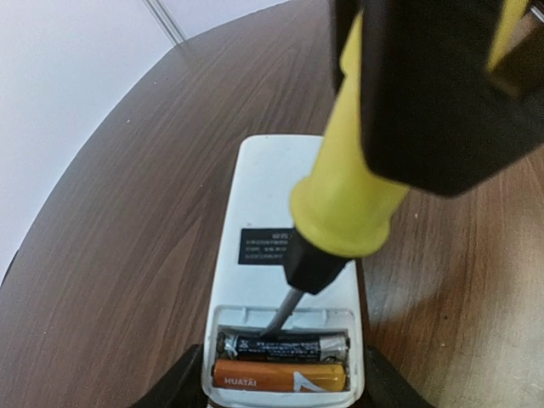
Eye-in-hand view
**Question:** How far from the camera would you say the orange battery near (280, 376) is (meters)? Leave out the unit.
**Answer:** 0.080

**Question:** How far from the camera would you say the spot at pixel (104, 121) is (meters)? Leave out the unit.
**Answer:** 0.485

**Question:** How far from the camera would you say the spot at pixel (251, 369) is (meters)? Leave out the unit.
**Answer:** 0.081

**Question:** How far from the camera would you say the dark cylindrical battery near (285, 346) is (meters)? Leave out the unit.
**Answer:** 0.086

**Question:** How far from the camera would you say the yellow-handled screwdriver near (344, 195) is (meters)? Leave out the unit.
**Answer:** 0.040

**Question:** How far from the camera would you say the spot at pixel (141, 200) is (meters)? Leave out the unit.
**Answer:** 0.231

